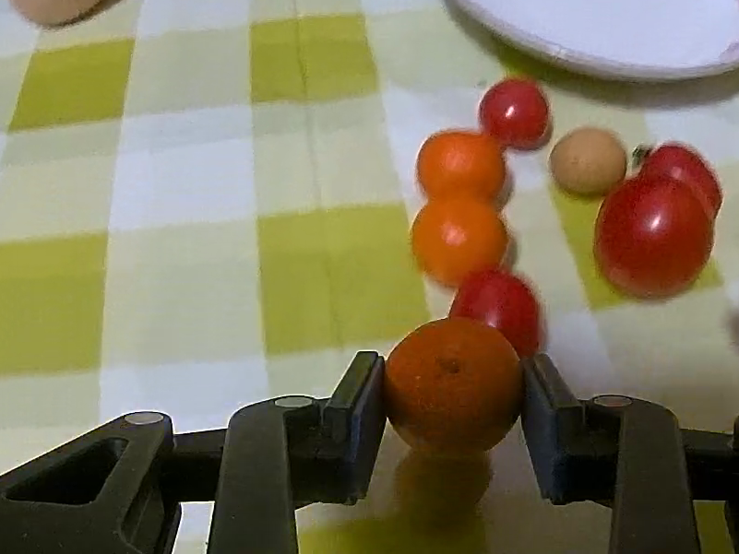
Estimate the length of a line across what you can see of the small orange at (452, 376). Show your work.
True span ≈ 3.1 cm
Opposite edges: (452, 318), (452, 457)
Apparent span = 457 − 318 = 139 px
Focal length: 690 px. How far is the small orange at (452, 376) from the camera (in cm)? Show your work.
Depth = focal length × true span / apparent span = 690 × 3.1 / 139 = 15.4 cm
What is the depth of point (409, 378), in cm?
14.3
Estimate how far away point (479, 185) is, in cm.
24.1
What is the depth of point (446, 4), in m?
0.334
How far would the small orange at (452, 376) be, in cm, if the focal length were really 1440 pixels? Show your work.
Depth = focal length × true span / apparent span = 1440 × 3.1 / 139 = 32.1 cm
